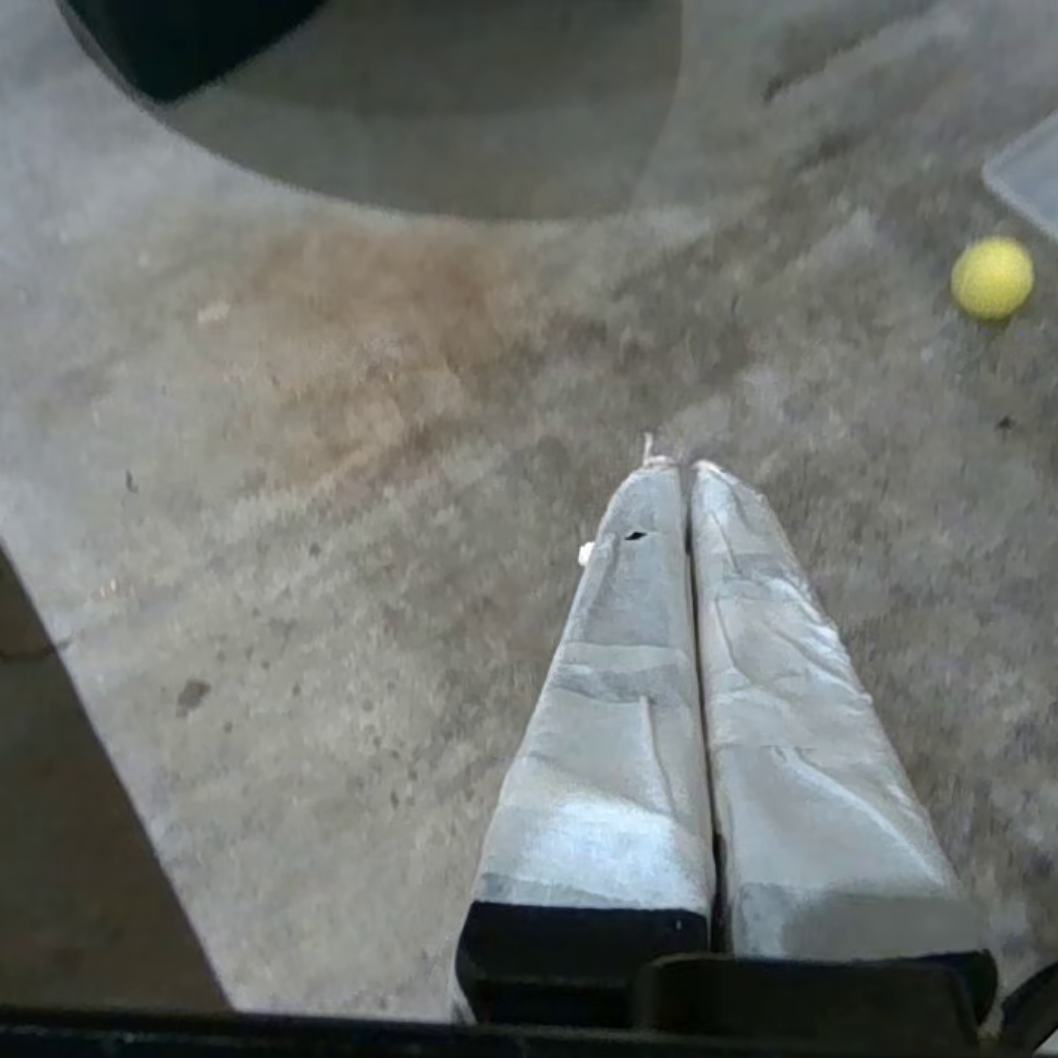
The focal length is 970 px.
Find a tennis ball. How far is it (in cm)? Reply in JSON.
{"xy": [991, 280], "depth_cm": 80.1}
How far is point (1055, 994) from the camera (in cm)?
42.1
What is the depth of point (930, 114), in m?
0.943
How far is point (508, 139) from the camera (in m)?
0.924
